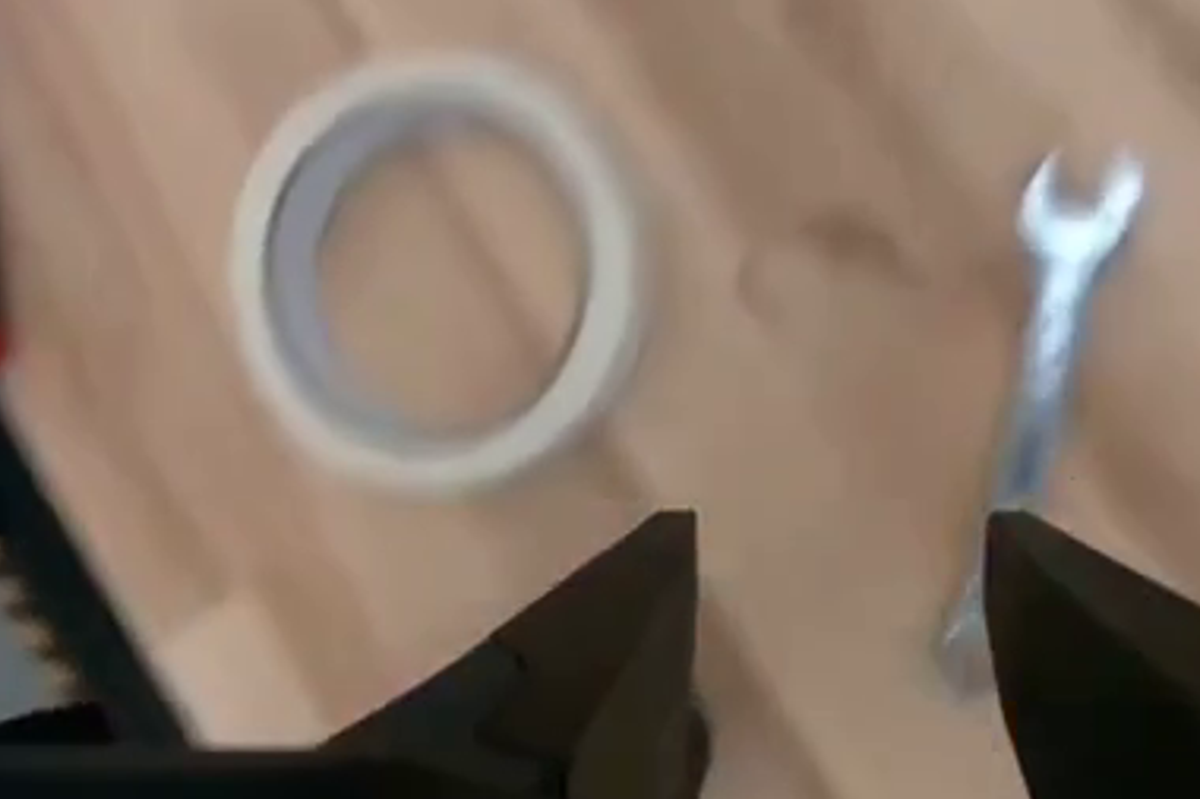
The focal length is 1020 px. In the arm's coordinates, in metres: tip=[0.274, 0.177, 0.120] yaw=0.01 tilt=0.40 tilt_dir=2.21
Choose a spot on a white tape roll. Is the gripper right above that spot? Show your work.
White tape roll: at (440, 266)
Spot straight below the gripper: (922, 425)
Gap right in the picture ≈ -0.118 m
Gap up in the picture ≈ 0.037 m
Picture right, in the arm's axes = (cos(yaw), sin(yaw)) = (cos(0.01), sin(0.01)) = (1.000, 0.010)
Picture up, in the arm's axes = (-sin(yaw), cos(yaw)) = (-0.010, 1.000)
Move = gap right * picture right + gap up * picture up = -0.118 * (1.000, 0.010) + 0.037 * (-0.010, 1.000) = (-0.118, 0.036) m
New position = tip + move = (0.274, 0.177) + (-0.118, 0.036) = (0.156, 0.213) m
Length of the move = sqrt((-0.118)^2 + 0.036^2) = 0.123 m
Lined up (within 0.02 m)? 0.123 >= 0.02, so no
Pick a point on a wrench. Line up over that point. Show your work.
Wrench: at (1040, 393)
Spot straight below the gripper: (922, 425)
Gap right in the picture ≈ 0.025 m
Gap up in the picture ≈ 0.008 m
Picture right, in the arm's axes = (cos(yaw), sin(yaw)) = (cos(0.01), sin(0.01)) = (1.000, 0.010)
Picture up, in the arm's axes = (-sin(yaw), cos(yaw)) = (-0.010, 1.000)
Move = gap right * picture right + gap up * picture up = 0.025 * (1.000, 0.010) + 0.008 * (-0.010, 1.000) = (0.025, 0.008) m
New position = tip + move = (0.274, 0.177) + (0.025, 0.008) = (0.299, 0.185) m
Length of the move = sqrt(0.025^2 + 0.008^2) = 0.026 m
Lined up before the move (within 0.02 m)? 0.026 >= 0.02, so no
